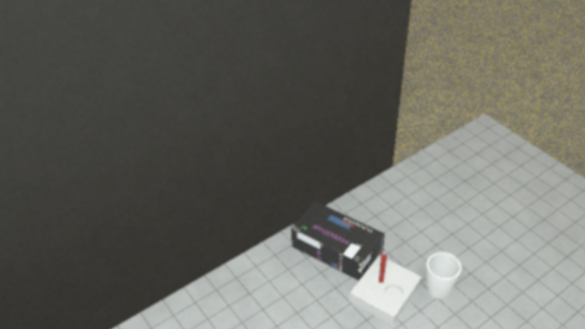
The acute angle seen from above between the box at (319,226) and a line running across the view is 35°.
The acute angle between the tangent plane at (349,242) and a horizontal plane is 0°.
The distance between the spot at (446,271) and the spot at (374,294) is 135 mm.
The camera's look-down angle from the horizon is 43°.
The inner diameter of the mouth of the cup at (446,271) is 52 mm.
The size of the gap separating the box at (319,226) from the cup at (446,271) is 95 mm.
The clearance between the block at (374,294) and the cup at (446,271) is 9 mm.
